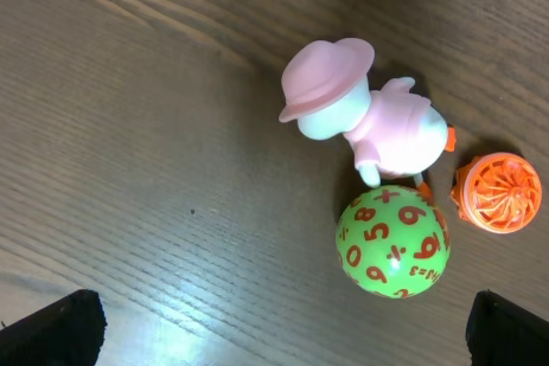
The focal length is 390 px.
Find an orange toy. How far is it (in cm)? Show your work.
Location: (496, 193)
Edge pixels: (496, 153), (496, 232)
Apparent size = 232 - 153 = 79 px
True size ≈ 5.1 cm
Depth = focal length × true size / apparent size = 390 × 5.1 / 79 = 25.2 cm
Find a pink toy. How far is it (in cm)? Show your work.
Location: (399, 134)
Edge pixels: (294, 58), (428, 166)
Apparent size = √((428 - 294)² + (166 - 58)²) = 172 px
True size ≈ 10.1 cm
Depth = focal length × true size / apparent size = 390 × 10.1 / 172 = 22.9 cm
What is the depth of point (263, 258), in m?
0.26
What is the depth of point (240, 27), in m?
0.26
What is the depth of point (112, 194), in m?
0.26
